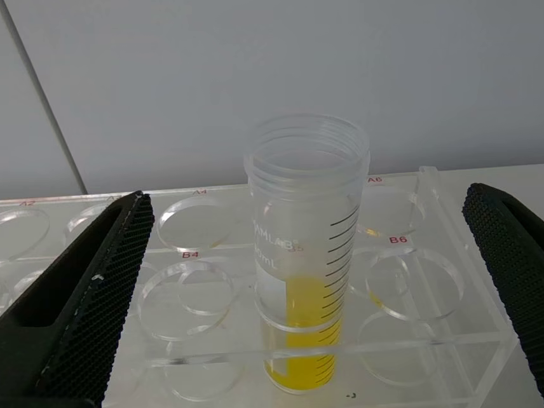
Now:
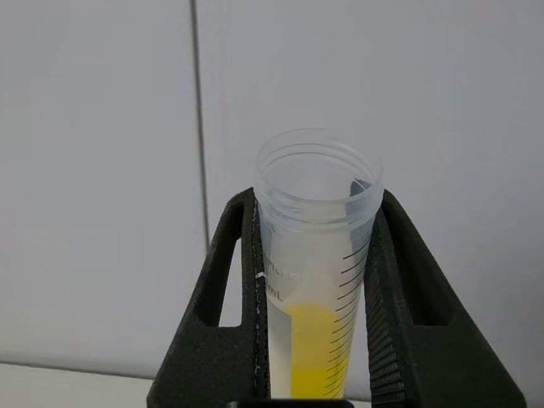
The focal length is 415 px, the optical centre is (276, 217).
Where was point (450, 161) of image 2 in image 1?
out of view
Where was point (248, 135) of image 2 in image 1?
out of view
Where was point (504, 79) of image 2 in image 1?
out of view
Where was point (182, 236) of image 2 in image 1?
out of view
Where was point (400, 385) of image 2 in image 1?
on the gripper
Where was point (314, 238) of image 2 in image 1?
moved
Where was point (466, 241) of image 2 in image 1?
out of view
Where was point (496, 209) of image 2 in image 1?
out of view
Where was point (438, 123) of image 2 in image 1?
out of view
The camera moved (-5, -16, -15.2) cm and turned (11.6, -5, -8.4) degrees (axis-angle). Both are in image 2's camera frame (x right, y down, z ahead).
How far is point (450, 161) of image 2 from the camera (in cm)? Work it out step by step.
In image 1: out of view, so can't triangulate
Depth by eye ≈ 32.7 cm
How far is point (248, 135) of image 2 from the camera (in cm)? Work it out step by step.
In image 1: out of view, so can't triangulate
Depth by eye ≈ 33.2 cm
